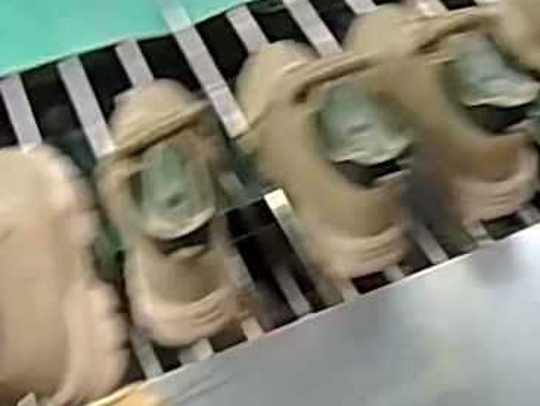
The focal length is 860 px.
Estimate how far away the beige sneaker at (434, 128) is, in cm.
85.0
